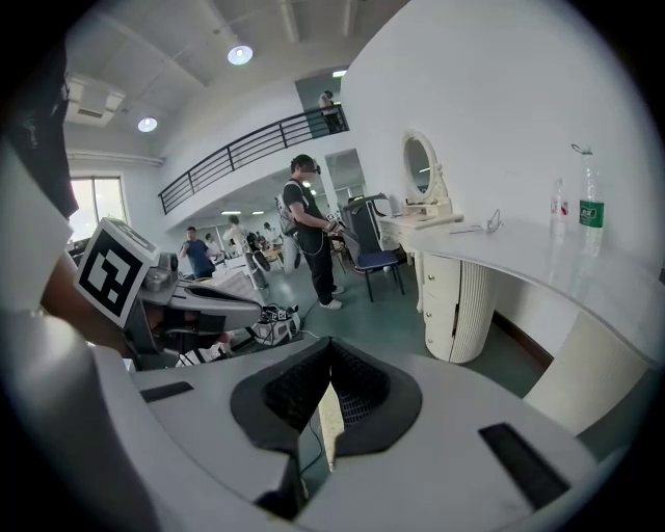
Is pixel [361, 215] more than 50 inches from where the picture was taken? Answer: yep
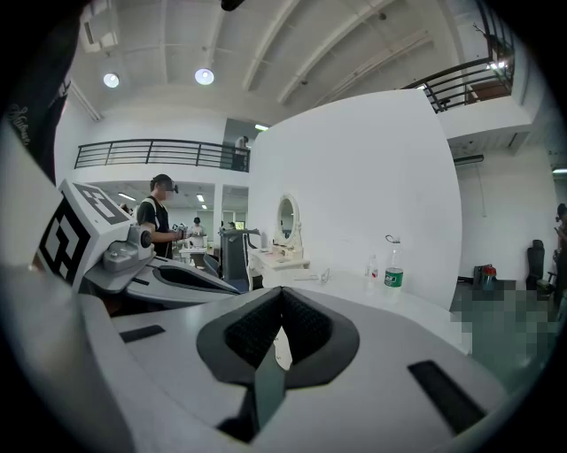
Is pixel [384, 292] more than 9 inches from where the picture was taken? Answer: yep
